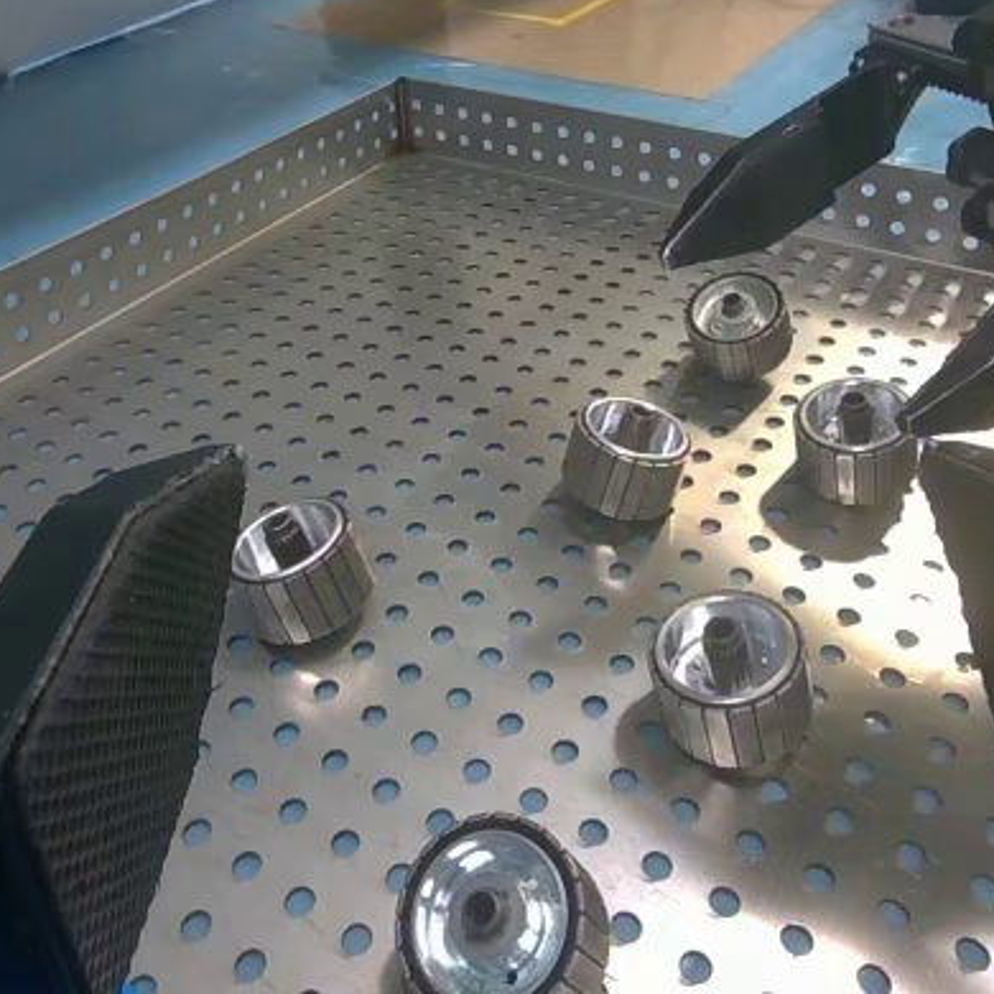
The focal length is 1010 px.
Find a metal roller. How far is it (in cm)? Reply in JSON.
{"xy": [727, 651], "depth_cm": 23.0}
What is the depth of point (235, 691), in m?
0.256
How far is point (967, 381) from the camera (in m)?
0.189
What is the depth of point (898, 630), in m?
0.262
